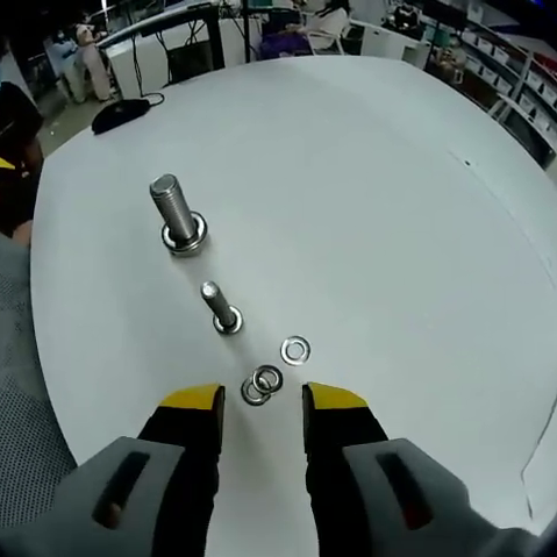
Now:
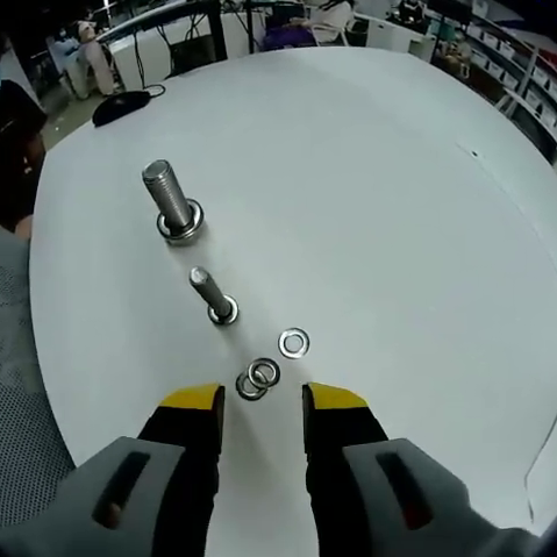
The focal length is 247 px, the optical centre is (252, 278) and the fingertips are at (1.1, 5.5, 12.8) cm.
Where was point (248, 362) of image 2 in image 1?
[252, 369]
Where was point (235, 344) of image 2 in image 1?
[239, 353]
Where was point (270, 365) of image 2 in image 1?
[273, 372]
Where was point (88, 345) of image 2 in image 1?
[92, 352]
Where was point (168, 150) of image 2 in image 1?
[169, 160]
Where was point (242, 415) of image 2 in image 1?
[245, 420]
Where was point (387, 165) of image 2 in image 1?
[383, 176]
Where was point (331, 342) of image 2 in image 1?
[331, 348]
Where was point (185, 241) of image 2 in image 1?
[189, 252]
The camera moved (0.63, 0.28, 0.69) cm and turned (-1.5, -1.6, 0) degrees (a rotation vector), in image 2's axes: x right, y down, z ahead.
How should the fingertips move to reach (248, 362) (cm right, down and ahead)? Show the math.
In image 1: (252, 369)
Lens distortion: small
Without the rotation = (252, 369) rotated by (1.5, 1.6, 0) degrees = (259, 362)
Shift in x = 259 - 248 = 11 px
Pixels from centre = 259 - 252 = 7 px
Depth = (focal length * move right - pixels from centre * move ahead) / shift = (247 * 0.63 - 7 * 0.69) / 11 = (155.61 - 4.83) / 11 = 150.78 / 11 = 13.7 cm
Right of the camera: about -0.2 cm
Down from the camera: about 4.9 cm
From the fingertips = (right, down, depth) - fingertips = (-0.2, 4.9, 13.7) - (1.1, 5.5, 12.8) = (-1.3, -0.6, 0.9) cm
Between the fingers? maybe
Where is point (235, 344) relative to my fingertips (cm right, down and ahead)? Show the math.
In image 1: (239, 353)
Lens distortion: small
Without the rotation = (239, 353) rotated by (1.5, 1.6, 0) degrees = (246, 346)
Shift in x = 246 - 235 = 11 px
Pixels from centre = 246 - 252 = -6 px
Depth = (focal length * move right - pixels from centre * move ahead) / shift = (247 * 0.63 - (-6) * 0.69) / 11 = (155.61 - (-4.14)) / 11 = 159.75 / 11 = 14.5 cm
Right of the camera = (x - centre x) * depth / focal length = (235 - 252) * 14.5 / 247 = -1.0 cm
Down from the camera = (y - centre y) * depth / focal length = (344 - 278) * 14.5 / 247 = 3.9 cm
From the fingertips = (right, down, depth) - fingertips = (-1.0, 3.9, 14.5) - (1.1, 5.5, 12.8) = (-2.1, -1.6, 1.7) cm
Between the fingers? no
